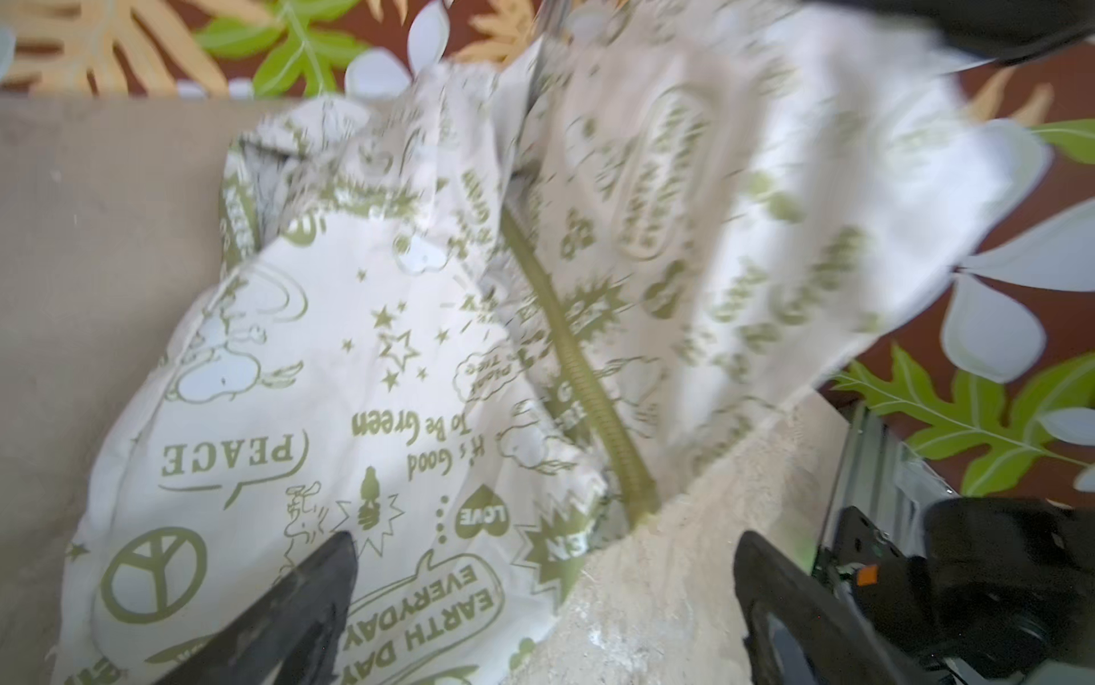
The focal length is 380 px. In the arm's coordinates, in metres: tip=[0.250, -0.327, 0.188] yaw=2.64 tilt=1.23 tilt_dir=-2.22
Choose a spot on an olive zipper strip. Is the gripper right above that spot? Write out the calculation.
Olive zipper strip: pixel (569, 356)
Spot straight below the gripper: (453, 623)
Error right in the image ≈ 0.036 m
Error up in the image ≈ 0.112 m
Image right, in the arm's axes = (cos(yaw), sin(yaw)) = (cos(2.64), sin(2.64)) = (-0.877, 0.481)
Image up, in the arm's axes = (-sin(yaw), cos(yaw)) = (-0.481, -0.877)
Move = error right · image right + error up · image up = 0.036 · (-0.877, 0.481) + 0.112 · (-0.481, -0.877) = (-0.085, -0.081) m
New position = tip + move = (0.250, -0.327) + (-0.085, -0.081) = (0.165, -0.408) m
Distance to move = √((-0.085)² + (-0.081)²) = 0.117 m
Lined up (within 0.02 m)? 0.117 ≥ 0.02, so no
